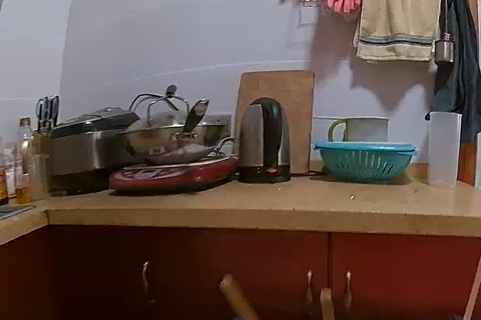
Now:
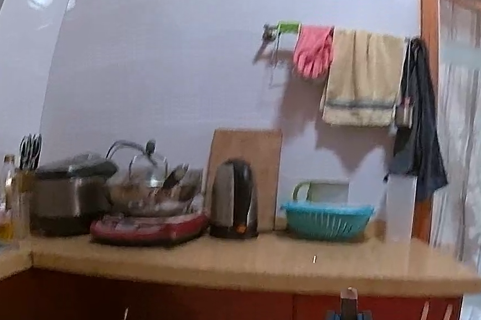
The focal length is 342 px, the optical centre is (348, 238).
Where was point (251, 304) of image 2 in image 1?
[280, 248]
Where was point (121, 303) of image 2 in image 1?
[141, 255]
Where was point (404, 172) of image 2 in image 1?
[447, 110]
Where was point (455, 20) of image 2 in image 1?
out of view
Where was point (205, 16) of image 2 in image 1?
out of view
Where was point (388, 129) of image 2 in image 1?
[428, 65]
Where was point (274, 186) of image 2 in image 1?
[307, 129]
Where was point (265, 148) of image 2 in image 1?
[296, 89]
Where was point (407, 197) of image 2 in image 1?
[451, 136]
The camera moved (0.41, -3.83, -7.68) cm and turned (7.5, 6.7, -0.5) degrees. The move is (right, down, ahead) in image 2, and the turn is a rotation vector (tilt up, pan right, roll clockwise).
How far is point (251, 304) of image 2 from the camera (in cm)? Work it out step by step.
Match in image 1: (280, 248)
Lens distortion: too large to triangulate
Depth ≈ 66.9 cm
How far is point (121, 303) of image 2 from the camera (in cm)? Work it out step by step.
Match in image 1: (141, 255)
Lens distortion: too large to triangulate
Depth ≈ 63.5 cm
